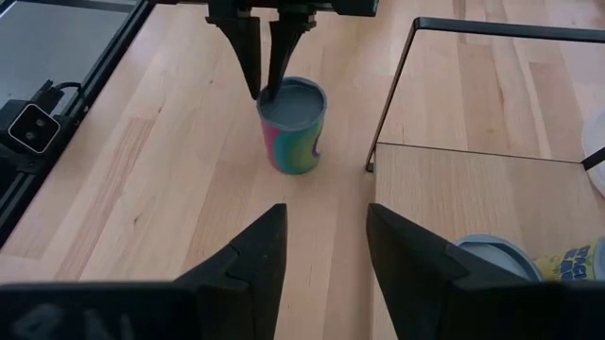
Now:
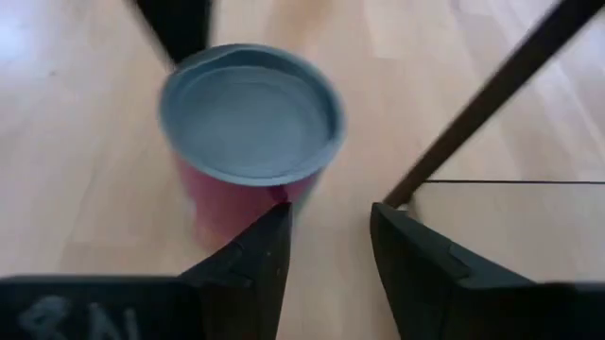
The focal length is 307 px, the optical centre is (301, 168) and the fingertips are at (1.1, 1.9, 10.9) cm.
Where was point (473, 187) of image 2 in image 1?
[405, 149]
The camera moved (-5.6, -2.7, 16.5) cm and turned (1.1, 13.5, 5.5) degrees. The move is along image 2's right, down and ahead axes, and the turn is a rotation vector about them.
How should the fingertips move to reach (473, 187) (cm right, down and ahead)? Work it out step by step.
Same point in image 1: (405, 149)
Lens distortion: small
Without the rotation = (405, 149) rotated by (-1.1, -13.5, -5.5) degrees = (327, 150)
Shift in x = 327 - 473 = -146 px
Pixels from centre = 327 - 301 = 26 px
Depth = (focal length · move right - pixels from centre · move ahead) / shift = (307 · (-5.6) - 26 · 16.5) / (-146) = (-1719.2 - 429) / (-146) = -2148.2 / (-146) = 14.7 cm
Right of the camera = (x - centre x) · depth / focal length = (473 - 301) · 14.7 / 307 = 8.2 cm
Down from the camera = (y - centre y) · depth / focal length = (187 - 168) · 14.7 / 307 = 0.9 cm
Offset = (right, down, depth) - fingertips = (8.2, 0.9, 14.7) - (1.1, 1.9, 10.9) = (7.1, -1.0, 3.8) cm
Between the fingers? no
